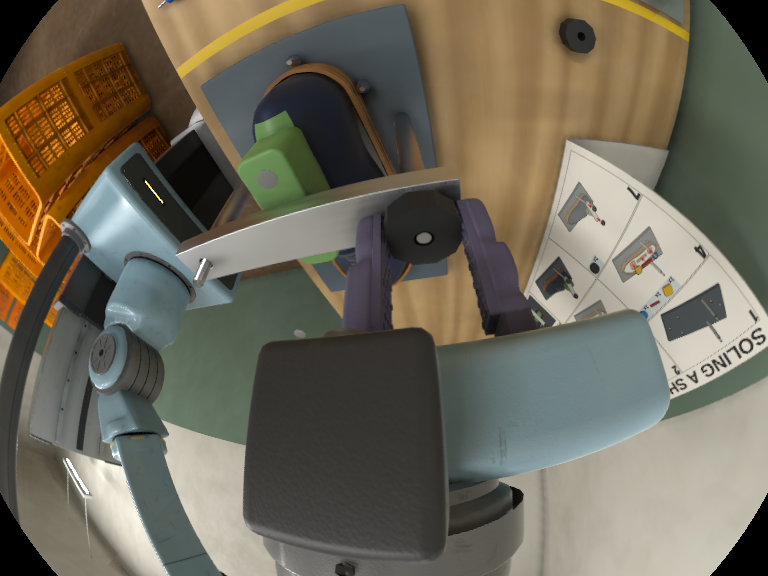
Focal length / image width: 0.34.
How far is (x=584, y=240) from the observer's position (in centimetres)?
24.6

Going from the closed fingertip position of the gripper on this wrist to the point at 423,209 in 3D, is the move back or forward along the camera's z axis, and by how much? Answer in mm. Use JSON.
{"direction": "back", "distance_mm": 24}

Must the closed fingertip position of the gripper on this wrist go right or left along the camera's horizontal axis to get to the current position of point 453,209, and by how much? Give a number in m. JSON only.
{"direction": "right", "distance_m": 0.026}

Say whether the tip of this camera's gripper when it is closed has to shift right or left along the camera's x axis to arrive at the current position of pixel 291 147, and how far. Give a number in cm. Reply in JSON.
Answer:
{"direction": "left", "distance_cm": 4.5}

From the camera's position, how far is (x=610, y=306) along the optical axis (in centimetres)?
24.7

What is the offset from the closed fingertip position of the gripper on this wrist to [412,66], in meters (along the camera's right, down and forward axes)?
(0.020, -0.141, 0.034)

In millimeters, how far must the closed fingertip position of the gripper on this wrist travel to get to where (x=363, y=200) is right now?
16

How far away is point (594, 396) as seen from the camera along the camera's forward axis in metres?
0.040

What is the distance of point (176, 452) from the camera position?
1056 mm

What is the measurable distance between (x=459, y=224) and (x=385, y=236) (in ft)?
0.098

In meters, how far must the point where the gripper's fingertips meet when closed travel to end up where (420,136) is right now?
0.139

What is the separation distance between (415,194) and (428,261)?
3.2cm

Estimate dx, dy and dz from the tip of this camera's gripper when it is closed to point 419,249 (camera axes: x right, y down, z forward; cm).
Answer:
(1.4, 1.1, -0.6)

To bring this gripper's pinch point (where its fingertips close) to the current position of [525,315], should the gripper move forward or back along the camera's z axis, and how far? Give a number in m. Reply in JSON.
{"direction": "back", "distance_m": 0.048}

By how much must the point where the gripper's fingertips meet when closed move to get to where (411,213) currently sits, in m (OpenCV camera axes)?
(0.009, 0.000, -0.022)

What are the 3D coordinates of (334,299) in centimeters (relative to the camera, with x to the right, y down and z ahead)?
(-8.5, 2.0, 44.5)

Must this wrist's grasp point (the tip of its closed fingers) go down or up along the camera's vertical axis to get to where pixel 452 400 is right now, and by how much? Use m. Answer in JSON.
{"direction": "down", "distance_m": 0.051}

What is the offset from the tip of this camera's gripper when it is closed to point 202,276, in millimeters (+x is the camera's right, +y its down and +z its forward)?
(-110, 21, 16)

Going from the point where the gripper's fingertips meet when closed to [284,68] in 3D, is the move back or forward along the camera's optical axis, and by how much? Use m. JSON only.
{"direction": "forward", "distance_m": 0.028}
